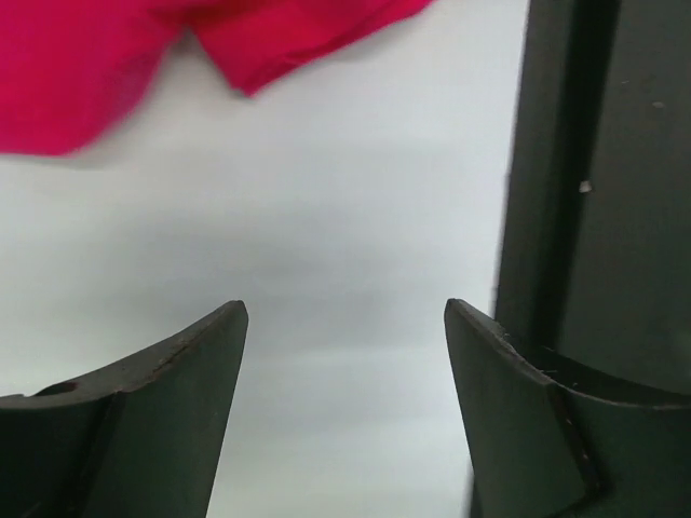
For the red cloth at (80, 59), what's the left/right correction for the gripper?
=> Probably 0.106 meters to the left.
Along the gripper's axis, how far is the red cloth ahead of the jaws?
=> Something like 0.085 meters.
